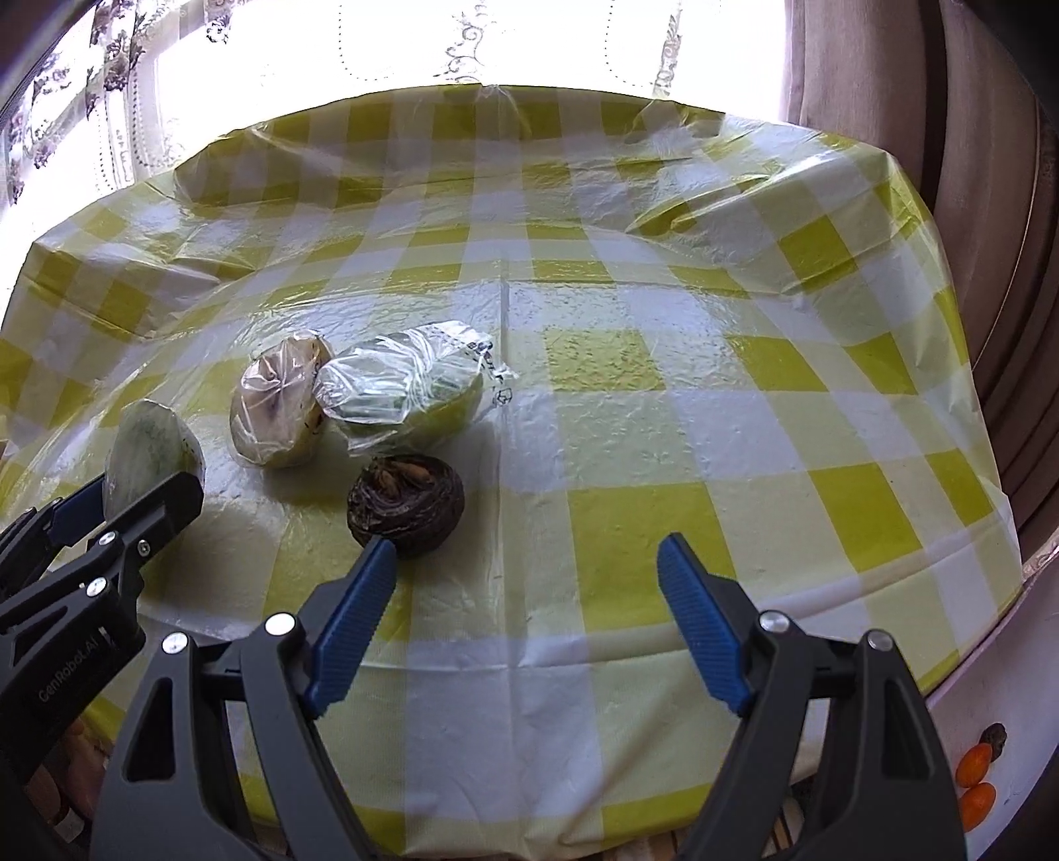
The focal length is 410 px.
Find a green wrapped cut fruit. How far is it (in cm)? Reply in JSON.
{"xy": [412, 391], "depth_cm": 13.2}
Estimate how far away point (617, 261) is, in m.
0.309
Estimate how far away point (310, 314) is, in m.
0.255
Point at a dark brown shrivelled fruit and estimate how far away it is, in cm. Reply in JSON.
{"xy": [407, 497], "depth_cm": 12.4}
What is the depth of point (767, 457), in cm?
16.1
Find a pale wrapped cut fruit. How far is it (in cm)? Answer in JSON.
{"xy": [278, 411], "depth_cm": 14.4}
